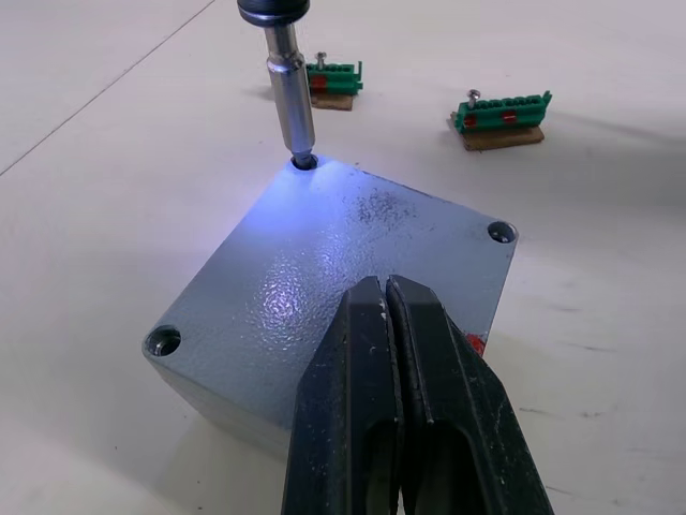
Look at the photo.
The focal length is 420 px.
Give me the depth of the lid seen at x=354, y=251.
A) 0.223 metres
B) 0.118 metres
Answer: B) 0.118 metres
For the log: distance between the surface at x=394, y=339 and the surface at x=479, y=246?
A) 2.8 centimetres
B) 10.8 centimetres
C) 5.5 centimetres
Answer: C) 5.5 centimetres
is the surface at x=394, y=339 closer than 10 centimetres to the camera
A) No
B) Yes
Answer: B) Yes
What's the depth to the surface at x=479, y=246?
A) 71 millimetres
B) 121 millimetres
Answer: B) 121 millimetres
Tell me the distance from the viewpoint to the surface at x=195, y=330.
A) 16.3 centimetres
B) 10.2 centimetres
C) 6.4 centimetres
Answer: B) 10.2 centimetres
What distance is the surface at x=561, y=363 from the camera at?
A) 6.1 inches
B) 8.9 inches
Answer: A) 6.1 inches
